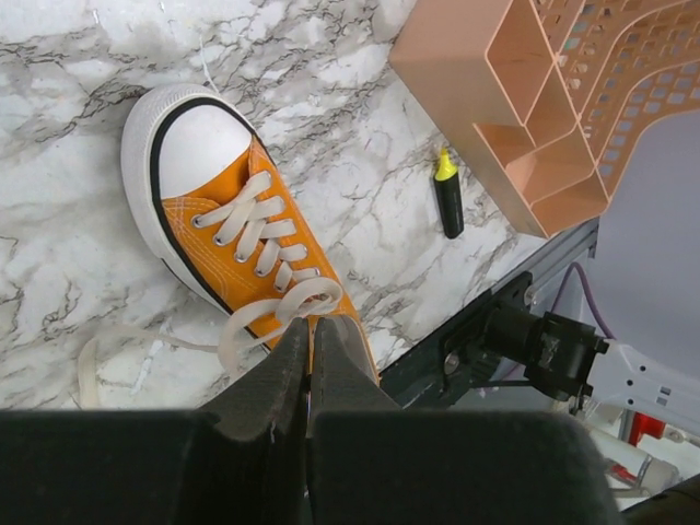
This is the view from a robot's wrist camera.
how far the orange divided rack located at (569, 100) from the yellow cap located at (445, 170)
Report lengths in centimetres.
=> ~12.0 centimetres.
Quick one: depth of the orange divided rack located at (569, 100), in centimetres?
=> ~41.8 centimetres.
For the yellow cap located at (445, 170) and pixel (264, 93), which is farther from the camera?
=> The yellow cap located at (445, 170).
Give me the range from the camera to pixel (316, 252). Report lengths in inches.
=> ~12.1 inches.
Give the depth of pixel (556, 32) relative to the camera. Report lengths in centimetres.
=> ~39.5 centimetres.
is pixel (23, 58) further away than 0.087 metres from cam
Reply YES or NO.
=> YES.
